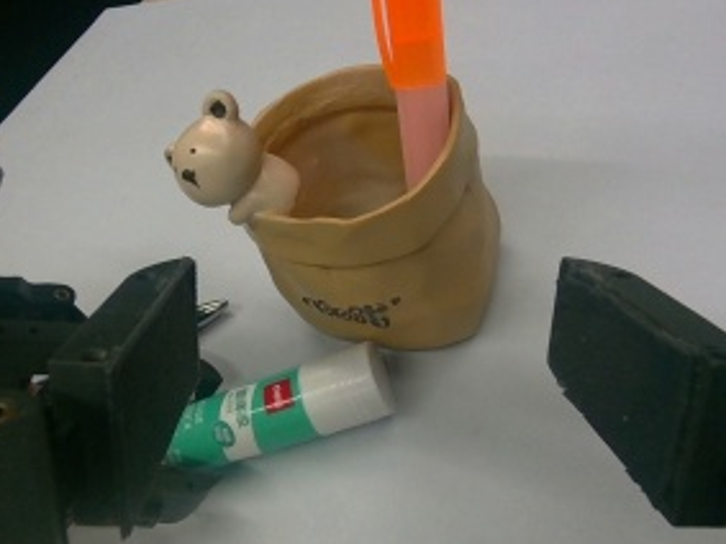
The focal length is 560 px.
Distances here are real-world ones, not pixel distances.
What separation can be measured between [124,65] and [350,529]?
42.5 cm

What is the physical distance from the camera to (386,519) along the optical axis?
176mm

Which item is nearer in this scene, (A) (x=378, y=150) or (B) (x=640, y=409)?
(B) (x=640, y=409)

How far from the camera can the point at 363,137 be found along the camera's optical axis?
0.205 meters

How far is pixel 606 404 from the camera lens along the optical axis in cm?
8.7

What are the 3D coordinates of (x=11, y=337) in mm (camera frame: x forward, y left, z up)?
(174, 115, -21)

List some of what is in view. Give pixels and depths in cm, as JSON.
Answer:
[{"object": "tan bag-shaped pen pot", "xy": [386, 263], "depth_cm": 15.8}, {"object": "orange highlighter", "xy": [411, 32], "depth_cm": 13.3}]

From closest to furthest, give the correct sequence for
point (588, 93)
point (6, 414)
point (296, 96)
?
point (6, 414)
point (296, 96)
point (588, 93)

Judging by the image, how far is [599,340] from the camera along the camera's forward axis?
8.8 cm

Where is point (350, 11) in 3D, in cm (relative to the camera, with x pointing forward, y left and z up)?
(36.0, 0.9, 17.0)

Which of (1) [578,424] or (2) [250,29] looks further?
(2) [250,29]

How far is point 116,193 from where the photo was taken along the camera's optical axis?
34.3 centimetres

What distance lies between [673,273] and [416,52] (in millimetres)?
115

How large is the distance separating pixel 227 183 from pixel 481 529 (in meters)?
0.123

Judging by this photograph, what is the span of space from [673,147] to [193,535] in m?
0.225

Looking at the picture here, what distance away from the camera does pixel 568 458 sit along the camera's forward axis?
0.168 metres

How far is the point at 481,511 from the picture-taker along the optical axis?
0.550ft

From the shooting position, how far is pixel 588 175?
22.0cm
